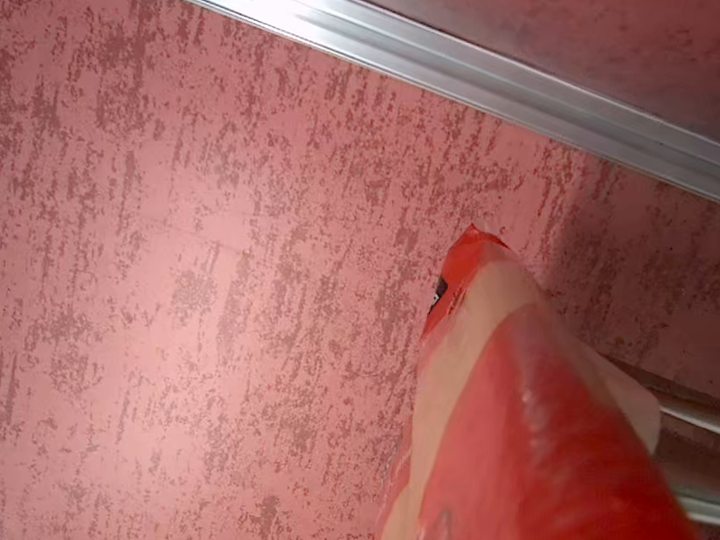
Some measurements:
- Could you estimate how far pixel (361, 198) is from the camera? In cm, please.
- 45.4 cm from the camera.
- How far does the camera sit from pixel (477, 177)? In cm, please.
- Roughly 43.9 cm.
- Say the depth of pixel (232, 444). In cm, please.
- The camera is 49.6 cm from pixel (232, 444).
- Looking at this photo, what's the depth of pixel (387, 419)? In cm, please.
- I'd say 47.6 cm.
